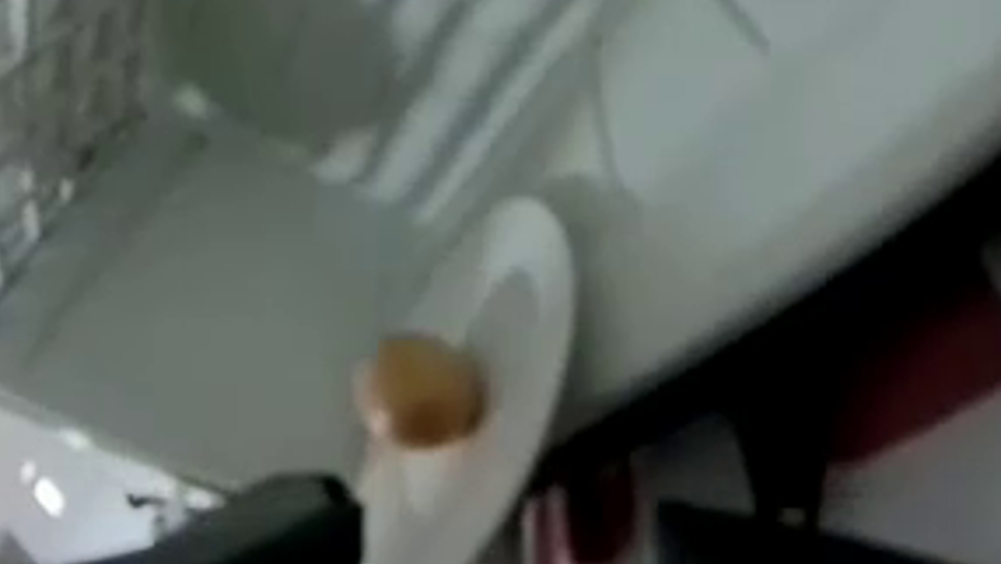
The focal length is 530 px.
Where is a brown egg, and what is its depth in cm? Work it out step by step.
Pixel: (414, 390)
Opposite edges: (355, 390), (481, 390)
Size in pixels = 481 - 355 = 126 px
Physical size ≈ 4.0 cm
Distance = focal length · physical size / size in pixels = 530 · 4.0 / 126 = 16.8 cm
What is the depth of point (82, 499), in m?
3.230
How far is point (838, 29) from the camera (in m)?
0.104
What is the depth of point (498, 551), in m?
0.219
